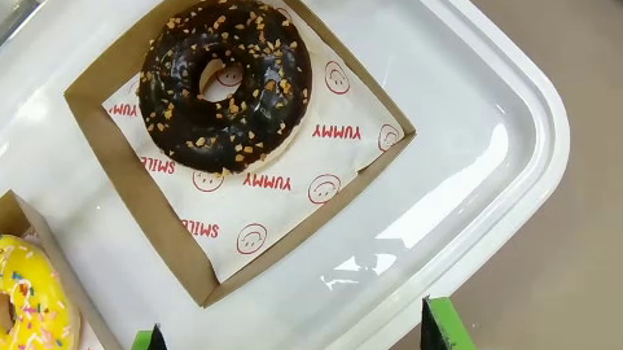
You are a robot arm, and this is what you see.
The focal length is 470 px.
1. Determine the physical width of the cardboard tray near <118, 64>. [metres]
Approx. 0.134 metres
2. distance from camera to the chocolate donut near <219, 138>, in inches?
Approx. 8.6 inches
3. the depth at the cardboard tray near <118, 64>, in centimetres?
Approx. 25.2 centimetres
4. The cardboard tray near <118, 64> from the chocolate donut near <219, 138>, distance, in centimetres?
Approx. 8.4 centimetres
